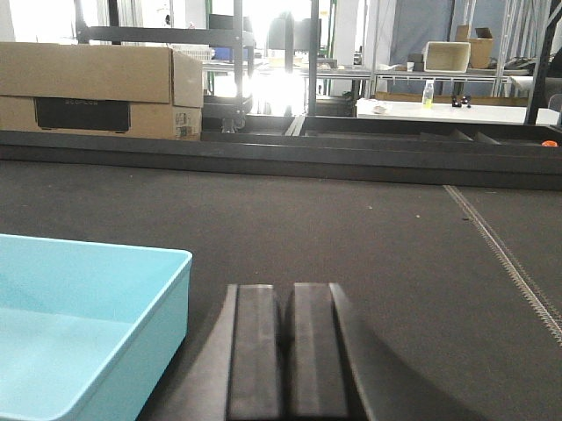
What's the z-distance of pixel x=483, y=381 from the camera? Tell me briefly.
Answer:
Roughly 446 millimetres from the viewpoint.
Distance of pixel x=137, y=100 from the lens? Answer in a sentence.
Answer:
Its depth is about 1049 millimetres.
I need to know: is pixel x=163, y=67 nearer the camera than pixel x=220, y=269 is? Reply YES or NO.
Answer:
NO
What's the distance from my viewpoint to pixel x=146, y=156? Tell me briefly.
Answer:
Approximately 1070 millimetres.
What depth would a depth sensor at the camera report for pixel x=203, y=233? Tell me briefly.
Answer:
Roughly 753 millimetres from the viewpoint.
